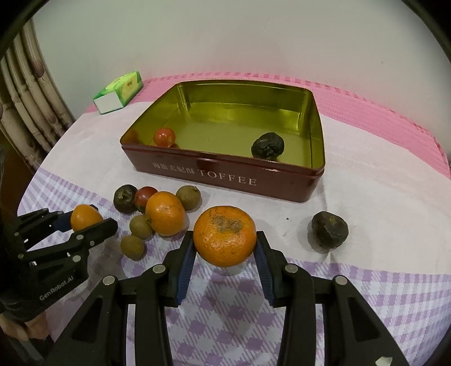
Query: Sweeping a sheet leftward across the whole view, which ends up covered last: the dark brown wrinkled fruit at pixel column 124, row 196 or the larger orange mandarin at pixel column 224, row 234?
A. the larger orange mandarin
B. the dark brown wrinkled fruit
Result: B. the dark brown wrinkled fruit
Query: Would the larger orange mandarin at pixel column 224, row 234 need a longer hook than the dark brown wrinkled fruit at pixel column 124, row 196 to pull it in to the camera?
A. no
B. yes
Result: A. no
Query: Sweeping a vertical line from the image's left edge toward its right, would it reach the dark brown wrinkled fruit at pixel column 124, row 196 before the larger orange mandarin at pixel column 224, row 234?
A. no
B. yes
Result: B. yes
